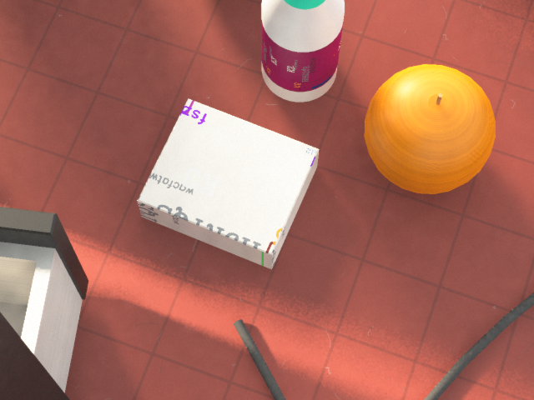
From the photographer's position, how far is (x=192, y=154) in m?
0.70

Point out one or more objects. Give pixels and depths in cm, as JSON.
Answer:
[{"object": "box", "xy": [229, 183], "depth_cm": 69.4}]

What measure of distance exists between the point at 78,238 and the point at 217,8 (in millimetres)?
184

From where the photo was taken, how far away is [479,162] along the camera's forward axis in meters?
0.68

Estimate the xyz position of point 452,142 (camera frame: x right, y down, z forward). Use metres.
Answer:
(0.107, -0.033, 0.664)

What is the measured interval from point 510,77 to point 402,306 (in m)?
0.17

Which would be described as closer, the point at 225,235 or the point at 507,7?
the point at 225,235

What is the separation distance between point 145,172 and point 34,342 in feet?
0.58

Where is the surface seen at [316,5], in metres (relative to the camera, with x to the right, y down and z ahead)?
(0.028, -0.111, 0.655)

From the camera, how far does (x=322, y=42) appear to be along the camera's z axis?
26.72 inches

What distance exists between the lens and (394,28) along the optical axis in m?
0.77

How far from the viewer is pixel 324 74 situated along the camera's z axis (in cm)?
72.1

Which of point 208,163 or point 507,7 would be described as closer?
point 208,163

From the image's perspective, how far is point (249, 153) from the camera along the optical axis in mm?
702

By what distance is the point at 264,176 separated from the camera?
696 mm

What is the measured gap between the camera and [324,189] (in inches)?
28.54

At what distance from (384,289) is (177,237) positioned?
132mm

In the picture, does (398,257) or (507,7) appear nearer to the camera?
(398,257)
